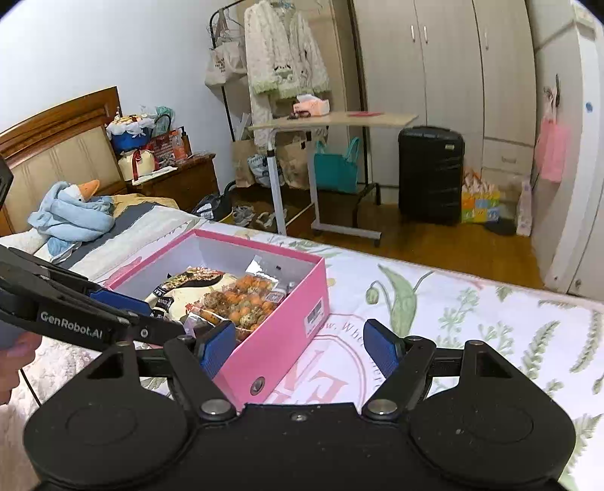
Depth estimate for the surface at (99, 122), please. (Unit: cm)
105.4 cm.
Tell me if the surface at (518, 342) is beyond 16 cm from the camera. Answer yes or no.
Yes.
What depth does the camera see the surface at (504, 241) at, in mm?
1244 mm.
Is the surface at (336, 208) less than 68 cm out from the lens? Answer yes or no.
No.
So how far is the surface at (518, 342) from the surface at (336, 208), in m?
1.352 m.
